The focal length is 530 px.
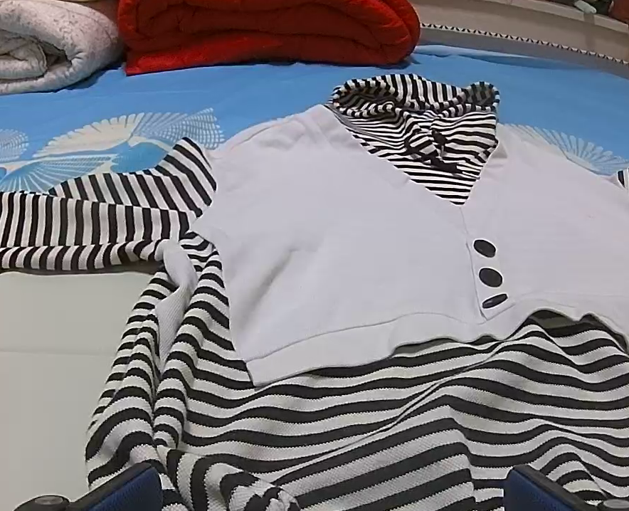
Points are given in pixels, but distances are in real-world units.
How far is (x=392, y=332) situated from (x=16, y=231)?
0.35 meters

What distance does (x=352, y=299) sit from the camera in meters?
0.39

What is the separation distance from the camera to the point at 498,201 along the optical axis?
21.01 inches

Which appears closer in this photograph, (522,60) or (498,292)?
(498,292)

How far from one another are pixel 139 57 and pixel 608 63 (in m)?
1.26

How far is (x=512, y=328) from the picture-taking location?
347 mm

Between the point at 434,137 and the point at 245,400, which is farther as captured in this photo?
the point at 434,137

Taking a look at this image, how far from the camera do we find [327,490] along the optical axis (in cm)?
25.4

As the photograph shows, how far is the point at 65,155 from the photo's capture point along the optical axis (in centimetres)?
64.6

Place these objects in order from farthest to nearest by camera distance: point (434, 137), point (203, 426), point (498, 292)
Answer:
point (434, 137), point (498, 292), point (203, 426)

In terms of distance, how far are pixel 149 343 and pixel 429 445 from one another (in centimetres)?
16.8

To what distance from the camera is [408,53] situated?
3.340 feet

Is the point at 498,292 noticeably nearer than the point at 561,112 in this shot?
Yes

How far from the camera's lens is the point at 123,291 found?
405mm

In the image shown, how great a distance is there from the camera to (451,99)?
2.484ft

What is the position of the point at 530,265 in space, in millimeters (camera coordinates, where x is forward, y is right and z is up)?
(434, 187, -5)

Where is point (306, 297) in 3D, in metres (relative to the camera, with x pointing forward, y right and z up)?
(0.383, -0.006, -0.030)

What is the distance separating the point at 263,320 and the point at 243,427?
9.4cm

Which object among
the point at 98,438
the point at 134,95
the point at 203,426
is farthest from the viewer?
the point at 134,95

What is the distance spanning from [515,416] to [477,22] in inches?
55.70

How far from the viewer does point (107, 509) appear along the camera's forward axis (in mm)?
102

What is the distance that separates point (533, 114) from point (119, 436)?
2.711 ft

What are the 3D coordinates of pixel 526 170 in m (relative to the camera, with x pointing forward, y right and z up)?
(0.606, 0.256, 0.110)
